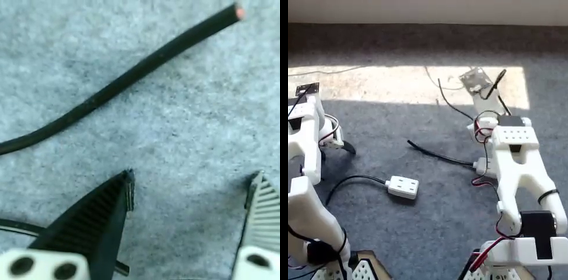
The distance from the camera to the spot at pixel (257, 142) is 10.4cm.
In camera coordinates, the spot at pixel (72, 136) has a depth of 10.7cm.
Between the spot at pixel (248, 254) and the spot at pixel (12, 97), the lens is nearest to the spot at pixel (248, 254).
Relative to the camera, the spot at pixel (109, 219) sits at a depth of 9.7cm.
